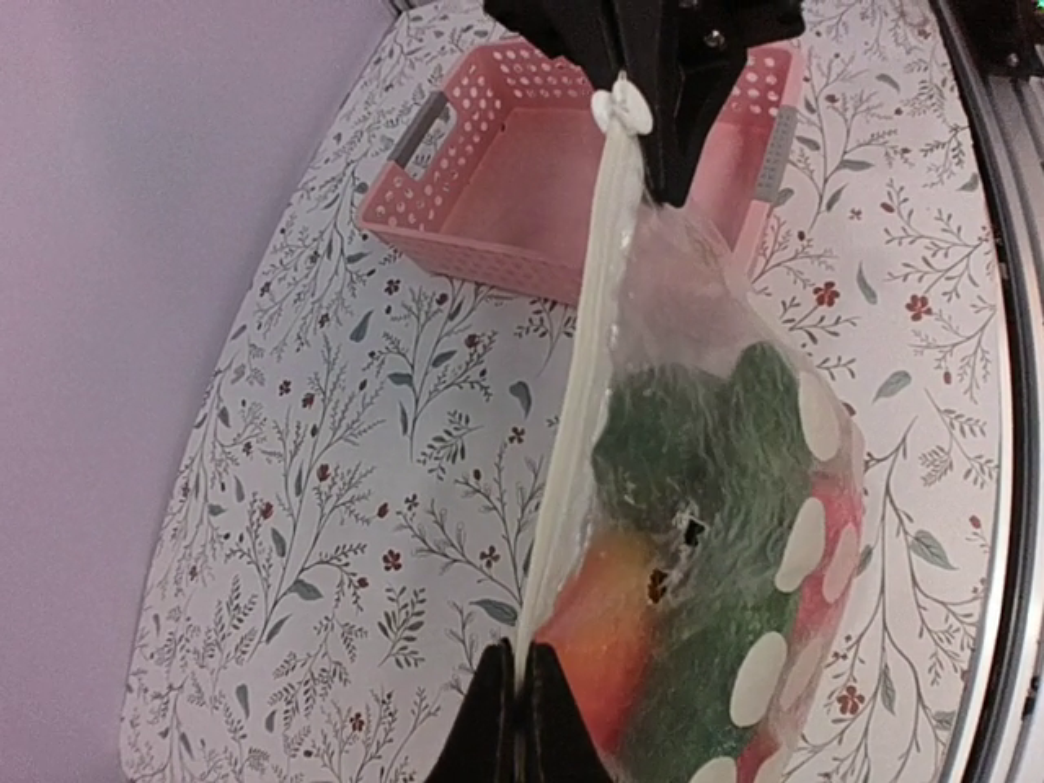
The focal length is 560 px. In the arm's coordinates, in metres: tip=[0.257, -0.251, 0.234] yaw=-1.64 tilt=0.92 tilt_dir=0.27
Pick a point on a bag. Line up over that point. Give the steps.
Bag: pixel (720, 667)
Going straight down, the gripper lands at: (683, 620)
Offset right in the image ~ 0.033 m
Offset up in the image ~ -0.008 m
Image right, in the arm's axes = (cos(yaw), sin(yaw)) = (cos(-1.64), sin(-1.64)) = (-0.069, -0.998)
Image up, in the arm's axes = (-sin(yaw), cos(yaw)) = (0.998, -0.069)
Move = offset right * image right + offset up * image up = 0.033 * (-0.069, -0.998) + (-0.008) * (0.998, -0.069) = (-0.010, -0.032) m
Target = tip + move = (0.257, -0.251) + (-0.010, -0.032) = (0.247, -0.283) m
Length of the move = sqrt((-0.010)**2 + (-0.032)**2) = 0.034 m
Lined up already (within 0.02 m)? 0.034 >= 0.02, so no
